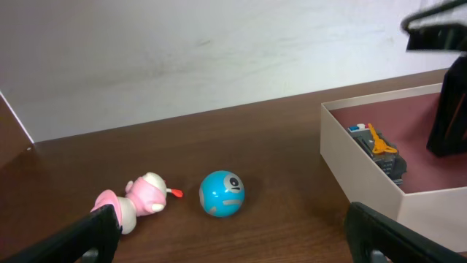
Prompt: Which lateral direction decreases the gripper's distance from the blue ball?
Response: left

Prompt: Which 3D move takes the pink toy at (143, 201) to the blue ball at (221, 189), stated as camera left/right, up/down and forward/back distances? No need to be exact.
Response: right 108 mm, then up 25 mm, then back 32 mm

